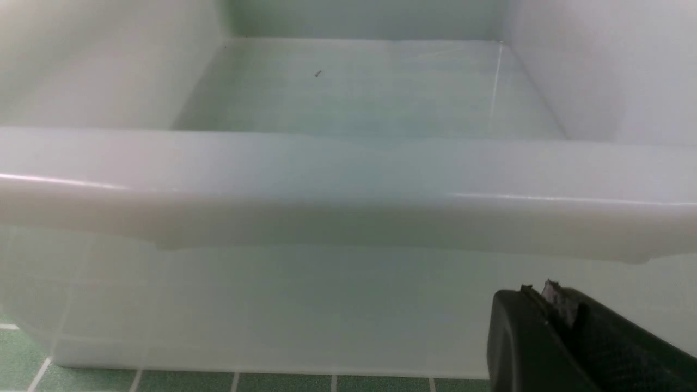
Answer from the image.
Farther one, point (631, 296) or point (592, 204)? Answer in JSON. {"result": "point (631, 296)"}
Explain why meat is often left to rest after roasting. Resting lets the juices settle back through the meat so that fewer run out when it is cut.
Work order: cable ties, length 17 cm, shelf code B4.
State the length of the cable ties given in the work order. The cable ties are 17 cm long.
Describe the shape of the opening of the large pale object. It looks roughly rectangular.
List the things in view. A pale plastic bin, a black gripper finger, a green surface with white grid lines
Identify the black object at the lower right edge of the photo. It appears to be part of the robot's or hand-held gripper.
